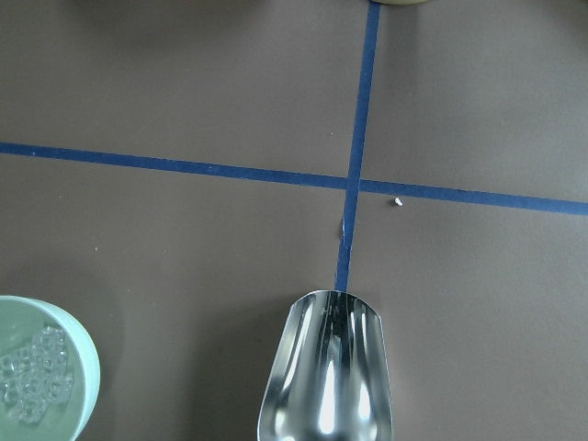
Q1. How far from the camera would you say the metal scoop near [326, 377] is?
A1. 32.1 cm

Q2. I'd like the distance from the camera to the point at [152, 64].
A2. 37.6 cm

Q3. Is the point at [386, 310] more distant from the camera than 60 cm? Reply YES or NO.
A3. NO

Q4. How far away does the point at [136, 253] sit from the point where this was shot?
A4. 36.7 cm

